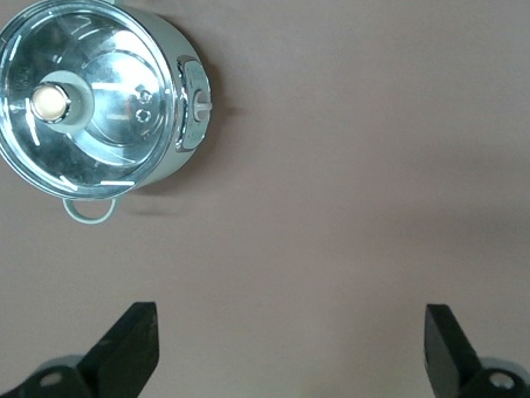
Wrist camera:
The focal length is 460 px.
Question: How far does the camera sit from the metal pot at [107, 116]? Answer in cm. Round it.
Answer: Looks like 62 centimetres.

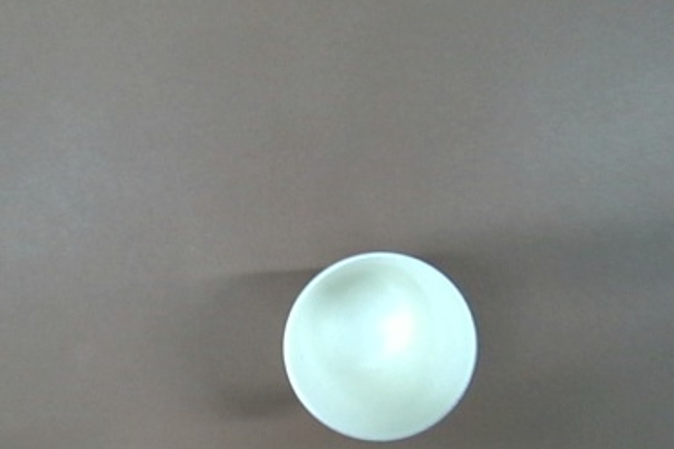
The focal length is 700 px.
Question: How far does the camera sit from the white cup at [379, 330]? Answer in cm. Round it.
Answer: Looks like 34 centimetres.

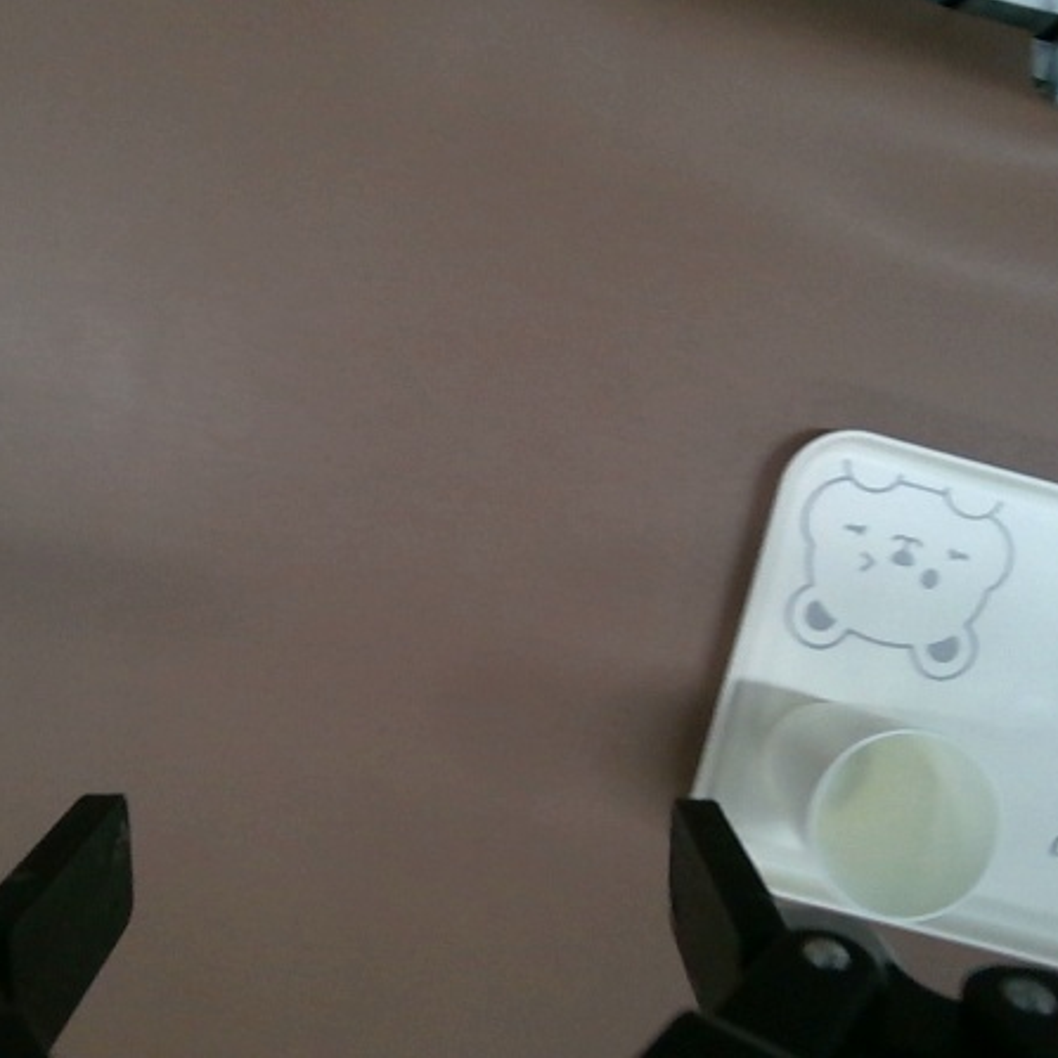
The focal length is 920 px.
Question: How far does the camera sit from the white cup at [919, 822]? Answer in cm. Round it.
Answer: Looks like 39 centimetres.

